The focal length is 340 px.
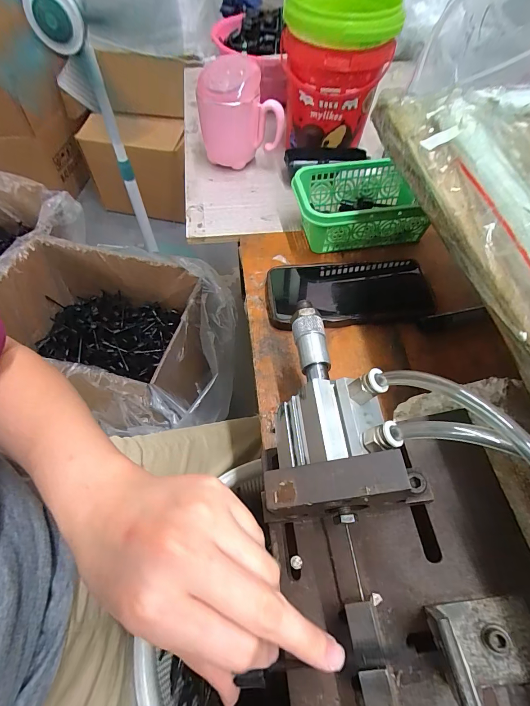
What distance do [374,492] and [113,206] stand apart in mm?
1773

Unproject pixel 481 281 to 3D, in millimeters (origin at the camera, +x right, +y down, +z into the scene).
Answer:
(120, -38, 193)

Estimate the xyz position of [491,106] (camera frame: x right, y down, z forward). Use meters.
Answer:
(0.169, -0.181, 0.271)

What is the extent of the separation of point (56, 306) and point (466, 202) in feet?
3.16

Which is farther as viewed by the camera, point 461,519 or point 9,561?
point 9,561

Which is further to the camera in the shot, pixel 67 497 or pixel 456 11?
pixel 456 11

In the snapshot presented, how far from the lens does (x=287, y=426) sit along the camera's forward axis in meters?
0.22

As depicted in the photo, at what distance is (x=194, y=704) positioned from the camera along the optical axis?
33.9cm

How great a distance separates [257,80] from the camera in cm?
41.8

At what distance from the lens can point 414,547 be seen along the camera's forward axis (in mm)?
194

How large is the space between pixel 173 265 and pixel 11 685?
0.69 meters

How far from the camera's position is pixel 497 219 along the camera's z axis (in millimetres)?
204

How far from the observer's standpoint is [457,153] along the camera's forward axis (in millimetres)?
246

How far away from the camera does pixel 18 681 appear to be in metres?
0.22

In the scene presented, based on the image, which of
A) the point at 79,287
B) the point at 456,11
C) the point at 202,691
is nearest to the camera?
the point at 202,691

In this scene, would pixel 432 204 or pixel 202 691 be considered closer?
pixel 432 204

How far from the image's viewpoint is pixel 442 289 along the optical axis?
386mm

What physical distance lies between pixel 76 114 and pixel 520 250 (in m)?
2.07

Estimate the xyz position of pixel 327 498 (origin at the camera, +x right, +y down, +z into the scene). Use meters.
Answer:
(0.030, 0.072, 0.159)

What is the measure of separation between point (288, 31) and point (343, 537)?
527mm

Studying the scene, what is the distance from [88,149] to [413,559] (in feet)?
5.52

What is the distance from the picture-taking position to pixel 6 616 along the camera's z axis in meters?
0.21

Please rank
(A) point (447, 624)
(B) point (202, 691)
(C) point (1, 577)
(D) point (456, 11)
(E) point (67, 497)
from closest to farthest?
(A) point (447, 624) → (E) point (67, 497) → (C) point (1, 577) → (B) point (202, 691) → (D) point (456, 11)
